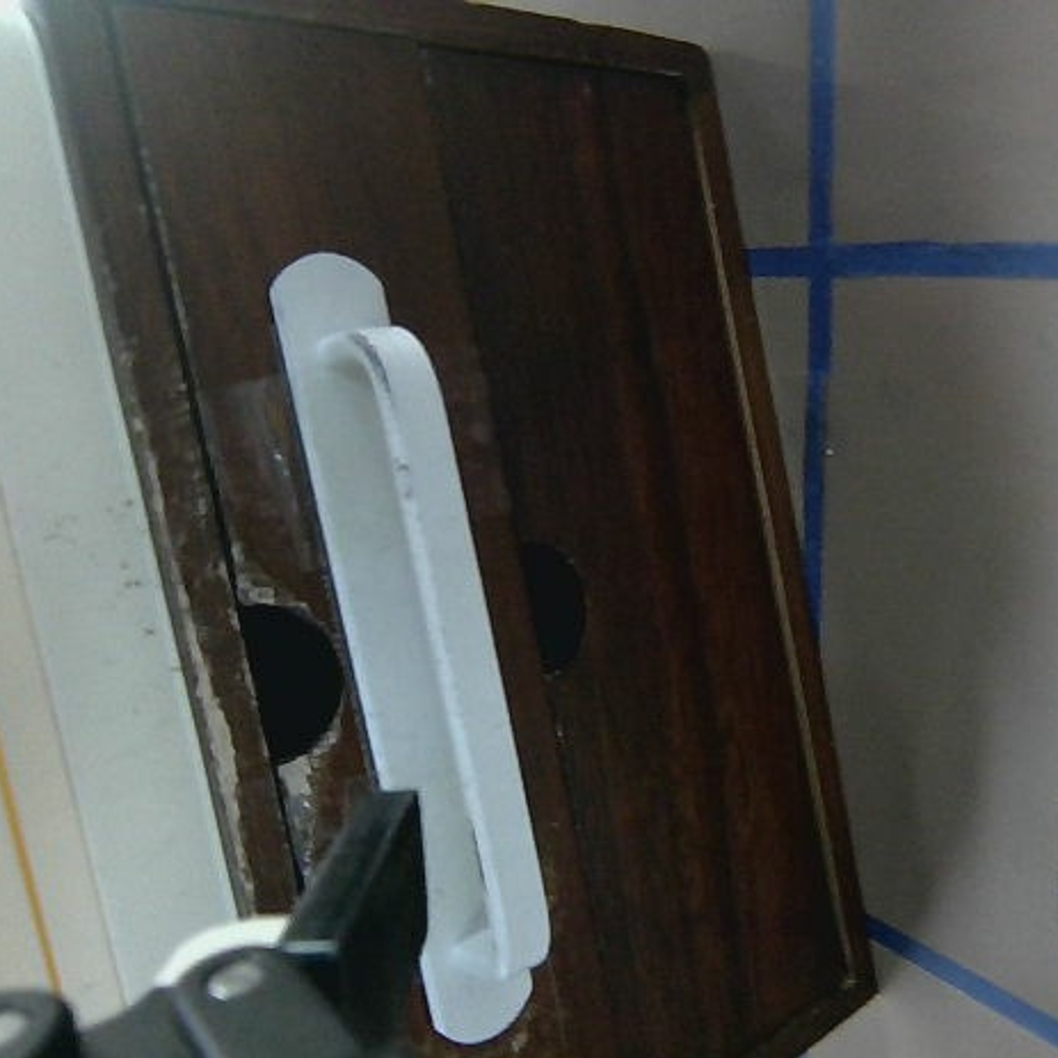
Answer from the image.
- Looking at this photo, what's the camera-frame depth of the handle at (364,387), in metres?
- 0.256 metres.
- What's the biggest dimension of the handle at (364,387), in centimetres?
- 20.6 centimetres.
